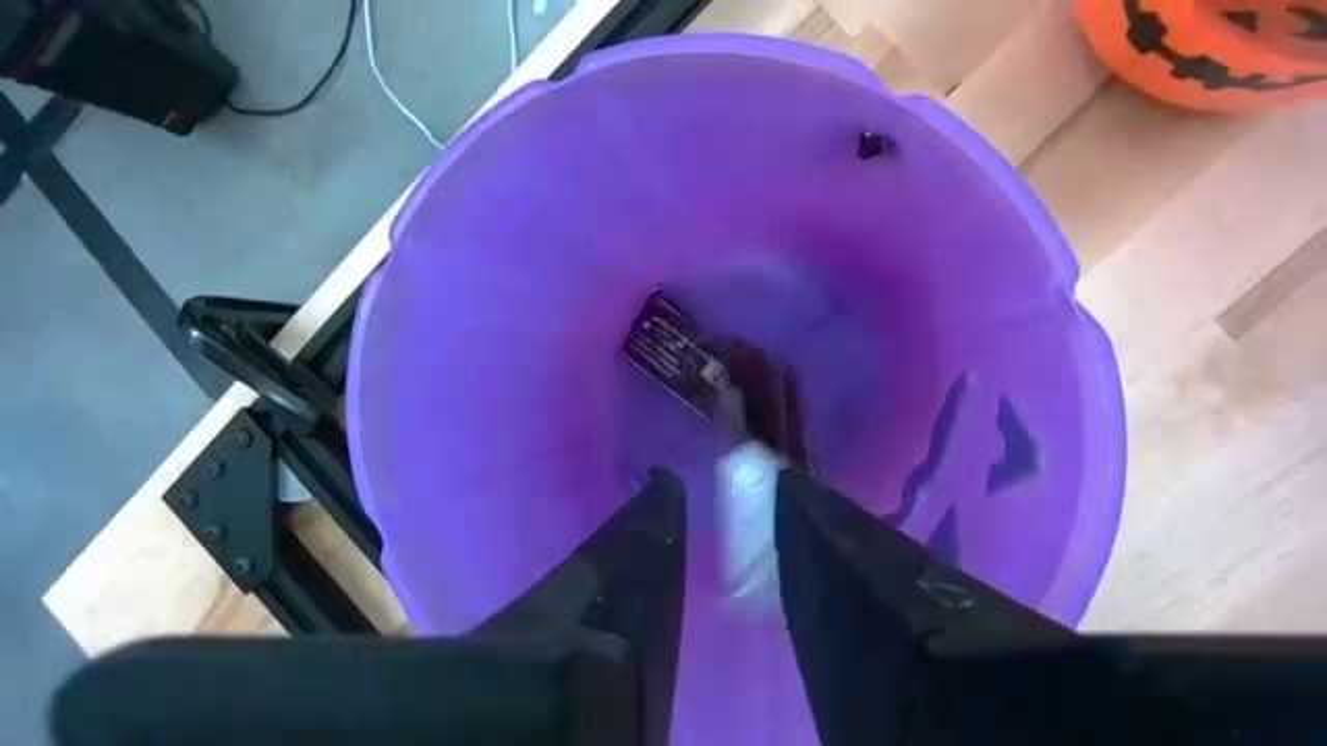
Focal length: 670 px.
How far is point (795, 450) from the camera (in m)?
0.260
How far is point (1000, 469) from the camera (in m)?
0.182
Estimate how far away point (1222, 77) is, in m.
0.200
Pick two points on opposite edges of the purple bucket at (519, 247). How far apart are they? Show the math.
Physical size ≈ 16.8 cm
Edges: (384, 547), (1059, 234)
Size in pixels = √((1059 − 384)² + (547 − 234)²) = 744 px
